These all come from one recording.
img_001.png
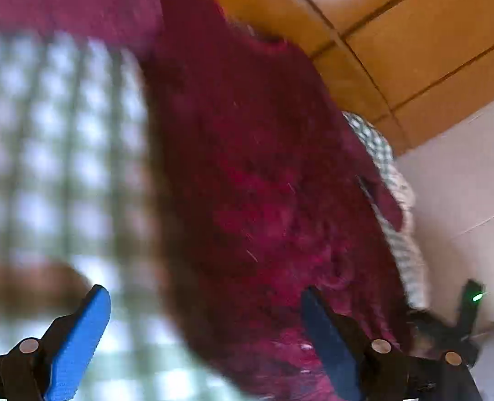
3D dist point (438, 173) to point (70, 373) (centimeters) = 141
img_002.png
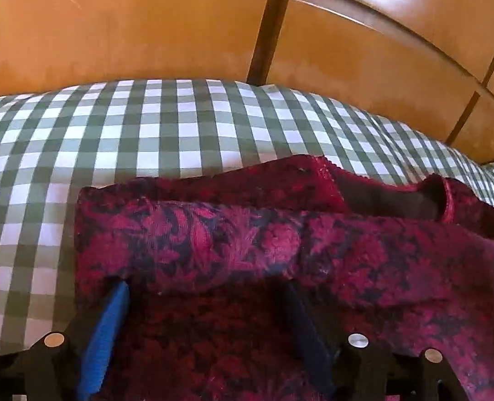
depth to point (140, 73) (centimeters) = 26
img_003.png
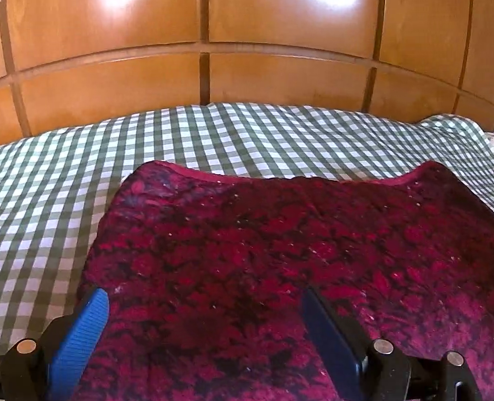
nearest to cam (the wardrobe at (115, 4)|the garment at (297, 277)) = garment
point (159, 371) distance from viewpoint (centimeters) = 13
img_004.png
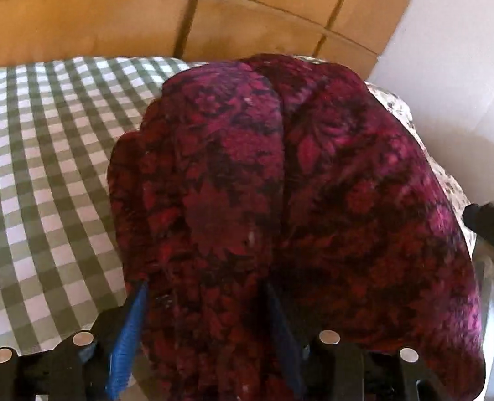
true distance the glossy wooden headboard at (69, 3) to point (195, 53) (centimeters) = 28
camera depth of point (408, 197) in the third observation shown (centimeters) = 29
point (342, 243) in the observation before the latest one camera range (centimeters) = 22
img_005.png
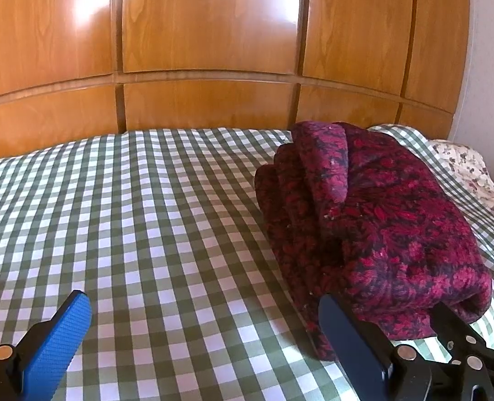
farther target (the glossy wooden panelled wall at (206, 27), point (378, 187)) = glossy wooden panelled wall at (206, 27)
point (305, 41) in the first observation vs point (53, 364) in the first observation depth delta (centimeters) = 53
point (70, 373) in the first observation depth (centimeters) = 6
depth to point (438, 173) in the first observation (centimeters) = 108
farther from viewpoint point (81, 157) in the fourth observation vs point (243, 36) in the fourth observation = point (243, 36) in the fourth observation
